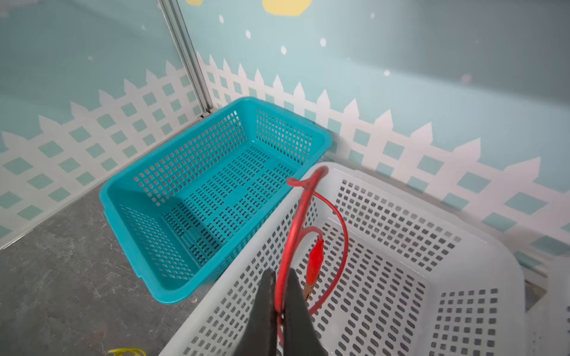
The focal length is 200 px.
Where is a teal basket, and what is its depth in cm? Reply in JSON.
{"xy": [188, 203], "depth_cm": 43.1}
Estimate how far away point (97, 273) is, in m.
0.356
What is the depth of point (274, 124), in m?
0.459
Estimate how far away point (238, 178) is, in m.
0.461
